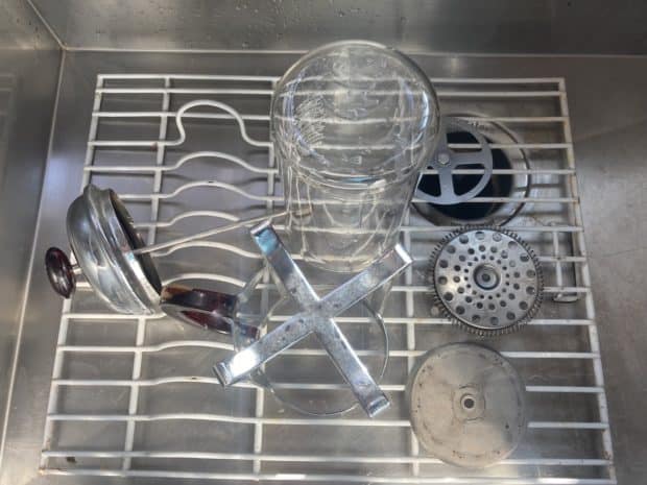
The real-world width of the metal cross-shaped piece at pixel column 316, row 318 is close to 157mm.
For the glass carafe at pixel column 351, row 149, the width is 115mm.
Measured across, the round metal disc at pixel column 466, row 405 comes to 96mm.
